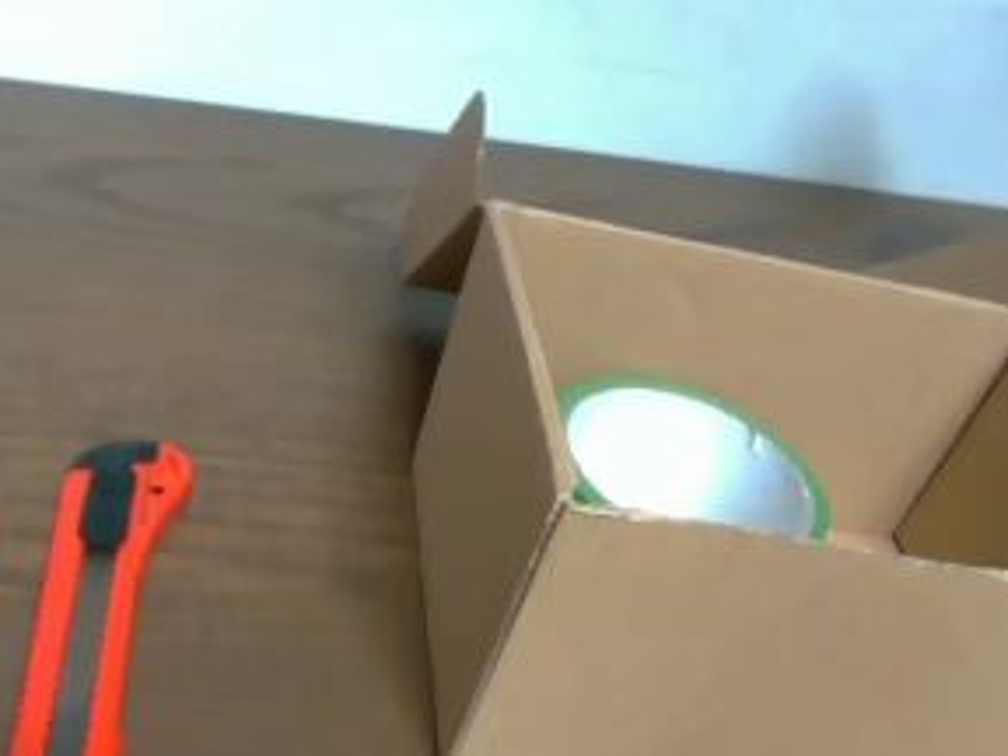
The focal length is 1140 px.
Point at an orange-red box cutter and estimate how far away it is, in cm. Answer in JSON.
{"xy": [127, 481], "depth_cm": 34.1}
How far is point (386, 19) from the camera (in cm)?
57.5
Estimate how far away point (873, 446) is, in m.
0.401
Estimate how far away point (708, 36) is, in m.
0.620
